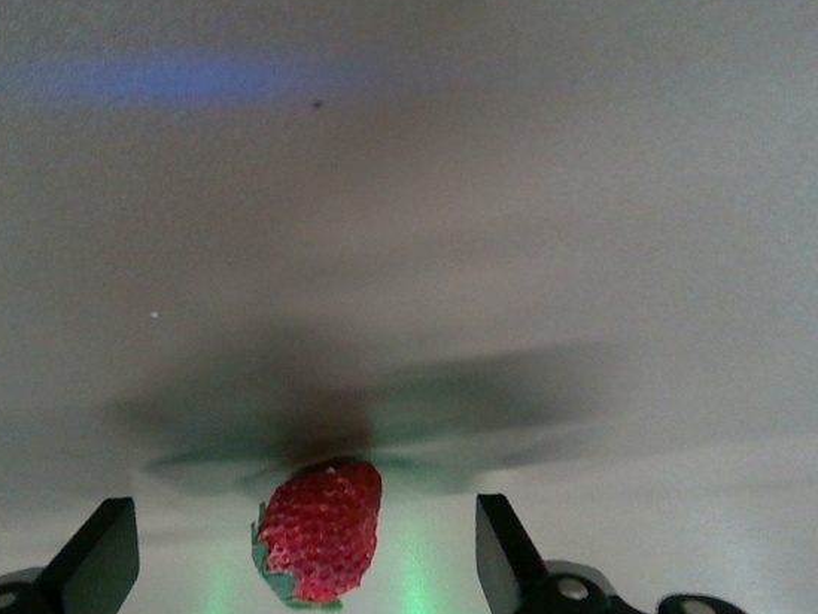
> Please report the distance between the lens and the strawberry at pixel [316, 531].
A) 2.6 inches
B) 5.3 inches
B
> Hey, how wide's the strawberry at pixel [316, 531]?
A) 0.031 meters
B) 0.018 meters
A
